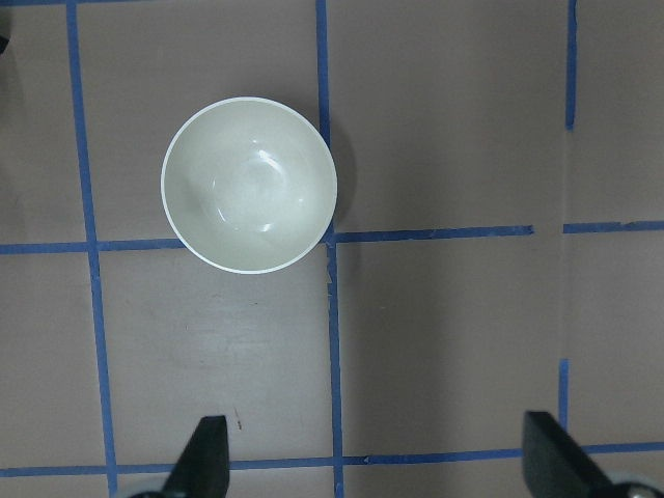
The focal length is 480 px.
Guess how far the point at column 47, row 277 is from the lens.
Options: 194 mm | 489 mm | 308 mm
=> 489 mm
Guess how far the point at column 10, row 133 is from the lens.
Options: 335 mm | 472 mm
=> 472 mm
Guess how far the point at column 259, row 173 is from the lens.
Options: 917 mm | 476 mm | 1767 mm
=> 476 mm
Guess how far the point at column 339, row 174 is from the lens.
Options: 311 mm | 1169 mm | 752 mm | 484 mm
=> 484 mm
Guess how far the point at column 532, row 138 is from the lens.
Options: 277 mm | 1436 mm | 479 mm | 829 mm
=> 479 mm
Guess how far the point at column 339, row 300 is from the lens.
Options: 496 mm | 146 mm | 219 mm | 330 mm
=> 496 mm
